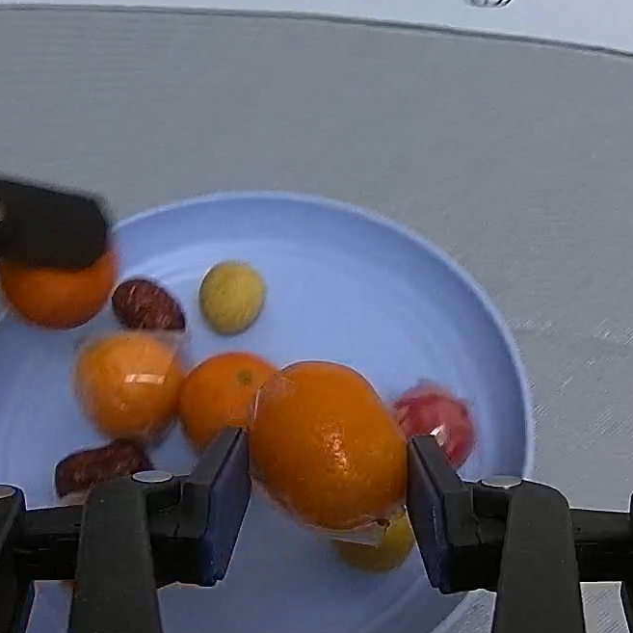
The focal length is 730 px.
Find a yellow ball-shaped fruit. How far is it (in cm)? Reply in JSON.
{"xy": [230, 297], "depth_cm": 27.3}
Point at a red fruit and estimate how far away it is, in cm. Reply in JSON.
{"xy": [423, 409], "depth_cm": 22.6}
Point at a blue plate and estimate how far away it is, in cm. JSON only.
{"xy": [359, 292], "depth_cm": 28.5}
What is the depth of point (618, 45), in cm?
40.3
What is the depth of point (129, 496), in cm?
9.4
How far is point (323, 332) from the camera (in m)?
0.277
